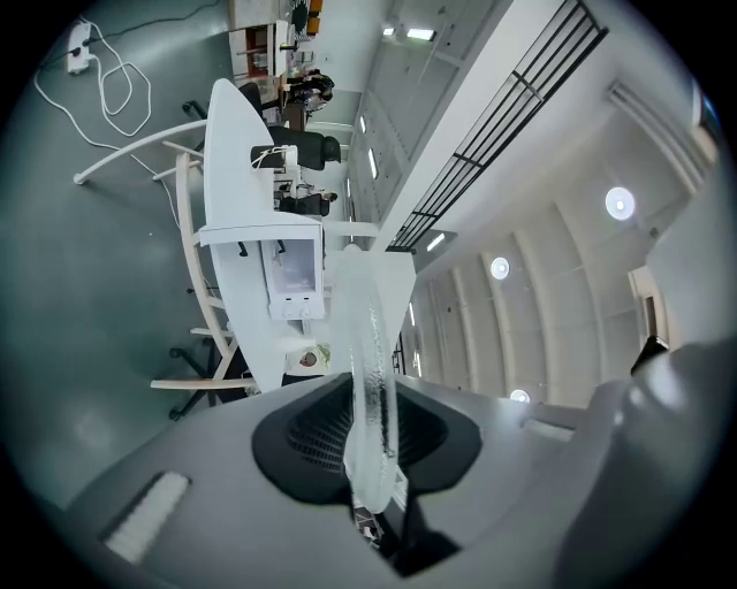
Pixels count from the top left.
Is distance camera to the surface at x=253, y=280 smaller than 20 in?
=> Nope
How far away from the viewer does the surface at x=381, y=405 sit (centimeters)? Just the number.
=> 8.9
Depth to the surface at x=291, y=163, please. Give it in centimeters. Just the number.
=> 52.4
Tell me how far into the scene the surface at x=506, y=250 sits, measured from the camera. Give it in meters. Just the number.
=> 3.254
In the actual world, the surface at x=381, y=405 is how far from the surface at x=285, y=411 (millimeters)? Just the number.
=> 53
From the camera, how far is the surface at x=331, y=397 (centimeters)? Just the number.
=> 8.0
